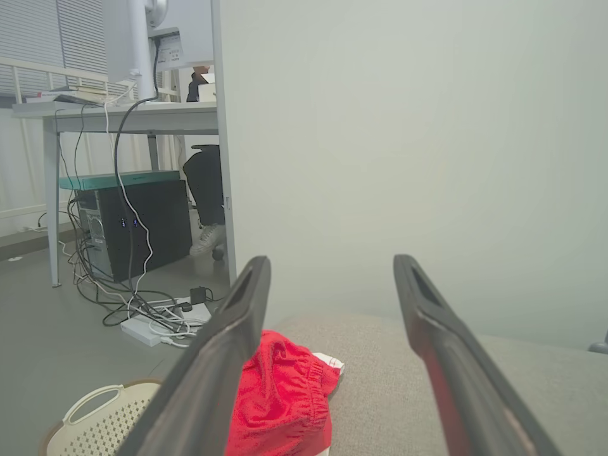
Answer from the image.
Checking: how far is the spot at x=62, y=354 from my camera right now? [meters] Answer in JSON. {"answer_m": 1.112}
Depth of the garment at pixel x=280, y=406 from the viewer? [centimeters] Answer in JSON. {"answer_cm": 24.6}
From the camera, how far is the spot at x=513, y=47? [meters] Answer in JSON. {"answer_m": 0.572}
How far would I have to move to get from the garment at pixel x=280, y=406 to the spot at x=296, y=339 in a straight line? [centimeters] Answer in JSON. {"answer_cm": 24.1}
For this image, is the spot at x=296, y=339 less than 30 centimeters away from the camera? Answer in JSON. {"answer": false}
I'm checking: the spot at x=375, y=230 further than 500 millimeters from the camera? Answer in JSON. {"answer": true}
